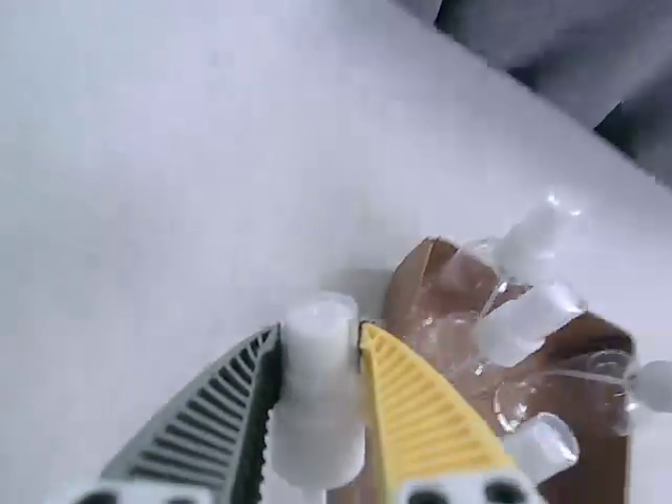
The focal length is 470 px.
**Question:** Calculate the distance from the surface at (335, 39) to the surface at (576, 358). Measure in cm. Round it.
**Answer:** It's about 29 cm.

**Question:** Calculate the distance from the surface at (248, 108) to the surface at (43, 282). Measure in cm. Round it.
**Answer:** It's about 16 cm.

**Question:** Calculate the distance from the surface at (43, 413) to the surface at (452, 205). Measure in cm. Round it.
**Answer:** It's about 27 cm.

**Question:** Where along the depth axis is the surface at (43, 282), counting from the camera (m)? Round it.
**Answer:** I'd say 0.26 m.

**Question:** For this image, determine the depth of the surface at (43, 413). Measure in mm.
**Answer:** Approximately 237 mm.

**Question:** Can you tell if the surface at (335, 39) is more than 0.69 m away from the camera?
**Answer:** No.

